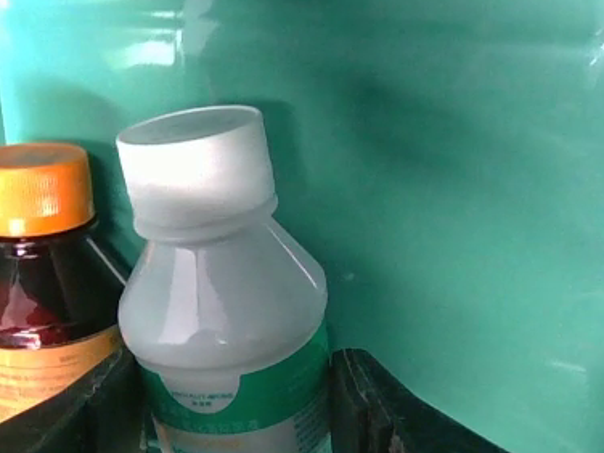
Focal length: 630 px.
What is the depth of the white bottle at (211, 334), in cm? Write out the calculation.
Real span ≈ 4.1 cm
Edges: (126, 339), (325, 329)
Apparent span = sqrt((325 - 126)^2 + (339 - 329)^2) = 199 px
Distance from the camera = focal length * real span / apparent span = 630 * 4.1 / 199 = 13.0 cm
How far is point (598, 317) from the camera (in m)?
0.145
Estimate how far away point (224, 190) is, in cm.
11.6
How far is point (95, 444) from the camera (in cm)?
9.8
